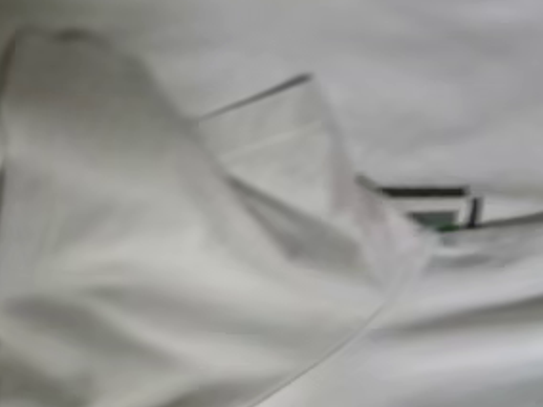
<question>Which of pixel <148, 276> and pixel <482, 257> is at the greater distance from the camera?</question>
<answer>pixel <482, 257></answer>
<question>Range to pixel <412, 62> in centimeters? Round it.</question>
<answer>about 31 cm</answer>
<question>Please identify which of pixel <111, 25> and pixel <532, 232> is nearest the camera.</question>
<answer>pixel <111, 25></answer>
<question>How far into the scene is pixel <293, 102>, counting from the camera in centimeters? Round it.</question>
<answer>about 28 cm</answer>
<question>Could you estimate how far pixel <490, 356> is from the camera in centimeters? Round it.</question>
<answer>about 30 cm</answer>
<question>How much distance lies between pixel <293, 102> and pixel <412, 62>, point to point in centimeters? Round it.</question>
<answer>about 6 cm</answer>
